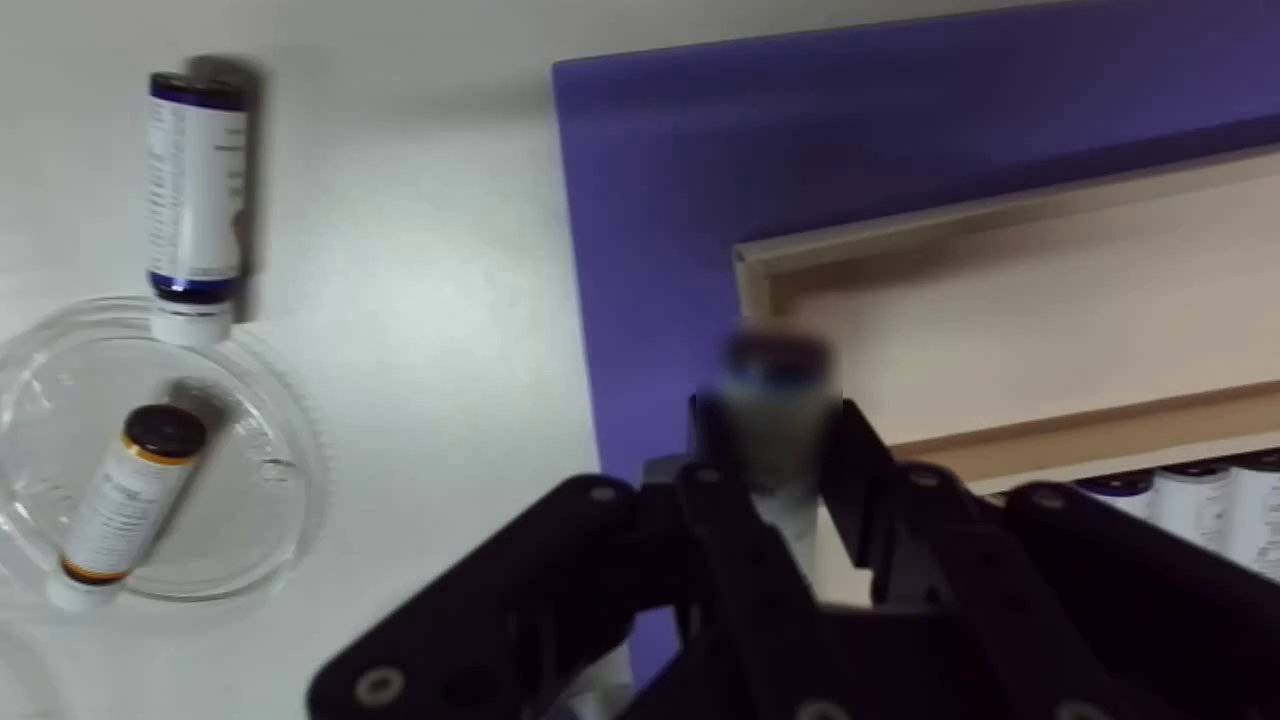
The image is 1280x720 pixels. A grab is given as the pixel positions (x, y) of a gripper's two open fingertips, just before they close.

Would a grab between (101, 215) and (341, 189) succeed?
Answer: Yes

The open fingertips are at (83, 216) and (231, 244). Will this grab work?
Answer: No

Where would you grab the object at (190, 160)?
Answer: [[141, 199], [291, 226]]

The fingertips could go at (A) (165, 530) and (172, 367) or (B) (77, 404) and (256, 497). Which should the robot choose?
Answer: B

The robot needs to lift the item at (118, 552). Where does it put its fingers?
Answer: [[80, 467], [203, 529]]

